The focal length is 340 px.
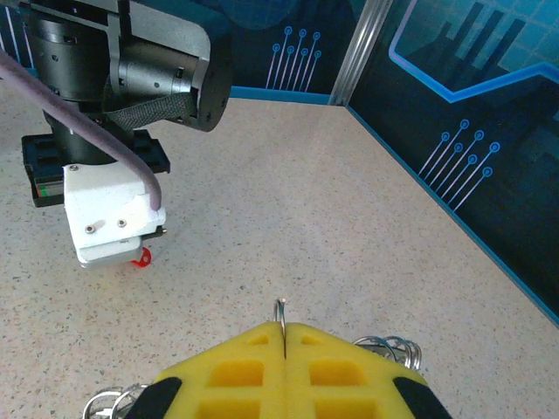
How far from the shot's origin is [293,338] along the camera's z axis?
0.08 m

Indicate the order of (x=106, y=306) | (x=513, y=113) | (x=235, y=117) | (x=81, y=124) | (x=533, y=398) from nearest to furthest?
(x=81, y=124)
(x=106, y=306)
(x=533, y=398)
(x=513, y=113)
(x=235, y=117)

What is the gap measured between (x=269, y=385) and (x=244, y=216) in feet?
1.35

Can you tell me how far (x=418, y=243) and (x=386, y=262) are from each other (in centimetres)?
8.8

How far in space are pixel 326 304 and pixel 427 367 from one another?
129mm

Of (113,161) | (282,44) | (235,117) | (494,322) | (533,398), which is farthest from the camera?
(282,44)

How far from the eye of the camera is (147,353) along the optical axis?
0.30m

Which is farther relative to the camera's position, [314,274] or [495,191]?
[495,191]

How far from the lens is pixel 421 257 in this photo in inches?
20.00

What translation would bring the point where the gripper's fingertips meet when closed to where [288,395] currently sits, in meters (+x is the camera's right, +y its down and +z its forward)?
(0.000, -0.003, -0.034)

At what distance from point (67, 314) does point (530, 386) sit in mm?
505

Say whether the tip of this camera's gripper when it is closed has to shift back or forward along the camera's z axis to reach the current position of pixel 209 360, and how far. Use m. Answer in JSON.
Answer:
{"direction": "back", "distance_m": 0.023}

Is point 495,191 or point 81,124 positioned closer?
point 81,124

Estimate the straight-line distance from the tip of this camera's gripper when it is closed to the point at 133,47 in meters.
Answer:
0.19

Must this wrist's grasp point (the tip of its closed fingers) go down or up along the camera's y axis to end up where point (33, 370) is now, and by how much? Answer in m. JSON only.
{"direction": "down", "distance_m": 0.092}

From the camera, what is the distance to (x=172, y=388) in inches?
2.37

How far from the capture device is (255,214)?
47.7 cm

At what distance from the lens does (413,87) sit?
2.366ft

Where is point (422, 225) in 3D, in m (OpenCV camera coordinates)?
(0.237, 0.021, 0.570)

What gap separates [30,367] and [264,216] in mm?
298

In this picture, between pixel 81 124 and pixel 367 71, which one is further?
pixel 367 71

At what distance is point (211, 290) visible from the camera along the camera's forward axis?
0.37 meters

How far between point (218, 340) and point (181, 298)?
0.06 m

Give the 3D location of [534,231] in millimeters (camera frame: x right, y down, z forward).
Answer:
(402, 30, 537)

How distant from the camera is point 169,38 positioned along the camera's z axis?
0.19 meters

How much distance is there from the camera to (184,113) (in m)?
0.21

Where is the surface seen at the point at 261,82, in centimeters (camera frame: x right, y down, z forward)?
(-4.6, -31.1, 81.2)
